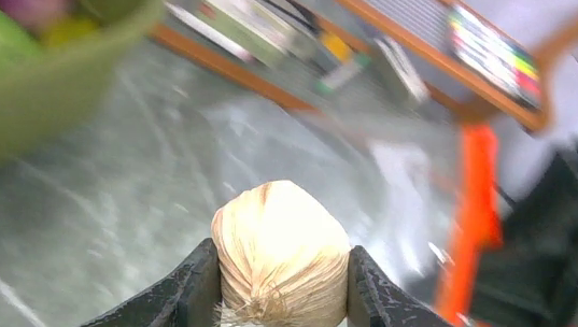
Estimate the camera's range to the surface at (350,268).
About 0.122 m from the camera.
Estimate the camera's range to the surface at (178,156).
About 0.495 m from the camera.
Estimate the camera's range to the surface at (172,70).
About 0.542 m from the camera.
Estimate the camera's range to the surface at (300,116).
About 0.586 m from the camera.
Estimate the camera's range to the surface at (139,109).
About 0.499 m from the camera.
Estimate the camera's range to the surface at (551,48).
About 0.616 m from the camera.
